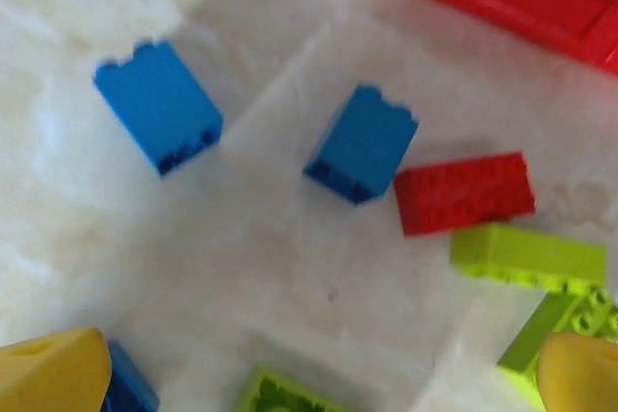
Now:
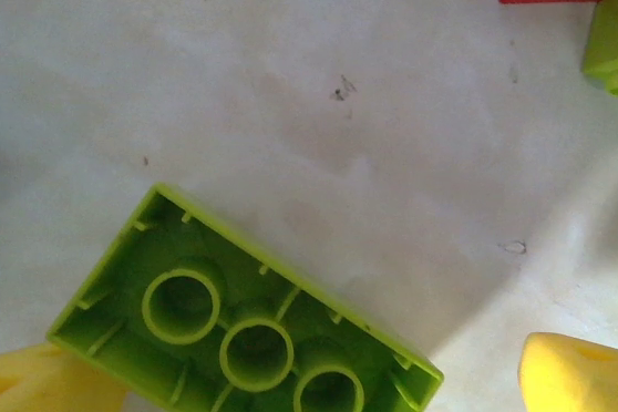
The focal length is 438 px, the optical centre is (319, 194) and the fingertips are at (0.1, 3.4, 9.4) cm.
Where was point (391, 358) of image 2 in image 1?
out of view
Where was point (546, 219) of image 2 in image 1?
[443, 345]
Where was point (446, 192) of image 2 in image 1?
[390, 340]
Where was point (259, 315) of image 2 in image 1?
out of view
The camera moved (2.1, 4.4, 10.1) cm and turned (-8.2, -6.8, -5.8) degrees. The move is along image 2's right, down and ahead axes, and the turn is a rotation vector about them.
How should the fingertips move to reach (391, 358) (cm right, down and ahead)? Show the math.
In image 1: out of view, so can't triangulate
Depth ≈ 9.4 cm
Right of the camera = (x - centre x) * depth / focal length = (391 - 319) * 9.4 / 438 = 1.5 cm
Down from the camera = (y - centre y) * depth / focal length = (358 - 194) * 9.4 / 438 = 3.5 cm
Offset = (right, down, depth) - fingertips = (1.5, 3.5, 9.4) - (0.1, 3.4, 9.4) = (1.4, 0.1, 0.0) cm
Is that point where the fingertips would close? yes
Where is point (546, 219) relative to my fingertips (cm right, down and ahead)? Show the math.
In image 1: (443, 345)
Lens distortion: small
With the camera's turn undone = (443, 345) rotated by (8.2, 6.8, 5.8) degrees = (482, 296)
Disparity in y = 296 - 219 = 77 px
Pixels from centre = 296 - 194 = 102 px
Depth = (focal length * move down - pixels from centre * move ahead) / disparity = (438 * 4.4 - 102 * 10.1) / 77 = (1927.2 - 1030.2) / 77 = 897 / 77 = 11.6 cm
Right of the camera = (x - centre x) * depth / focal length = (546 - 319) * 11.6 / 438 = 6.0 cm
Down from the camera = (y - centre y) * depth / focal length = (219 - 194) * 11.6 / 438 = 0.7 cm
Offset = (right, down, depth) - fingertips = (6.0, 0.7, 11.6) - (0.1, 3.4, 9.4) = (5.9, -2.7, 2.2) cm
Is that point where the fingertips would close? no
